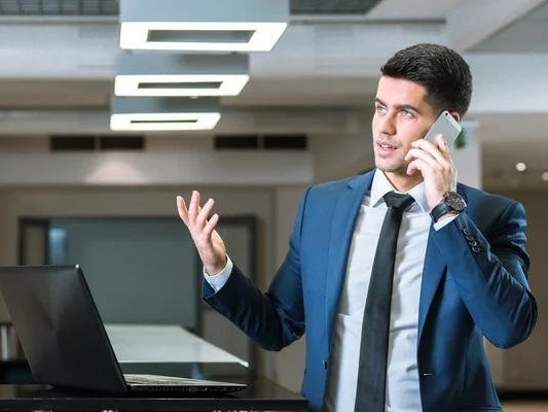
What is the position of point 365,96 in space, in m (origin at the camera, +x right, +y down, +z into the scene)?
(0.71, -0.85, 7.82)

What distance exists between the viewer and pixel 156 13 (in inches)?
151

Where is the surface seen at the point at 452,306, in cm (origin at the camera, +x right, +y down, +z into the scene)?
(34, 19, 194)

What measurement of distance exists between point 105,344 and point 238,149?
10.8 m

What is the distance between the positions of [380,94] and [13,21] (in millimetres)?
4899

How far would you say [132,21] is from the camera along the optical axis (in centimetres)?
381

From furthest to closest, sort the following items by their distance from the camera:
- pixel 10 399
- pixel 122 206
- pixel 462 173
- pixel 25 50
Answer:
1. pixel 122 206
2. pixel 462 173
3. pixel 25 50
4. pixel 10 399

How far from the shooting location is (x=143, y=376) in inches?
81.1

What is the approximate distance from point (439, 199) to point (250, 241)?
11.3 m

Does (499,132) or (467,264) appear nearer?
(467,264)

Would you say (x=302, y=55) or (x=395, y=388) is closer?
(x=395, y=388)

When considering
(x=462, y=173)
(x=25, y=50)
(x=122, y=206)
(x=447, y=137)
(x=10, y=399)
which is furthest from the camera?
(x=122, y=206)

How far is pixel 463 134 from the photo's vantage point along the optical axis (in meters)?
7.30

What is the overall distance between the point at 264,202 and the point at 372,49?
7071mm

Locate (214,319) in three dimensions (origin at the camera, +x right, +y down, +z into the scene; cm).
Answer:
(-77, 147, 1303)

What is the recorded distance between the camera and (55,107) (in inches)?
371

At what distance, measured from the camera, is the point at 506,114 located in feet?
23.6

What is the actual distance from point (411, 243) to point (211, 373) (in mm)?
679

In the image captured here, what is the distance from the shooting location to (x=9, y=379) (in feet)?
20.5

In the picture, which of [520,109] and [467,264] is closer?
[467,264]

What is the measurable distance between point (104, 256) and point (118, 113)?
7152mm

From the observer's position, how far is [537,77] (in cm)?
702

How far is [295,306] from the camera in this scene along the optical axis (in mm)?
2209
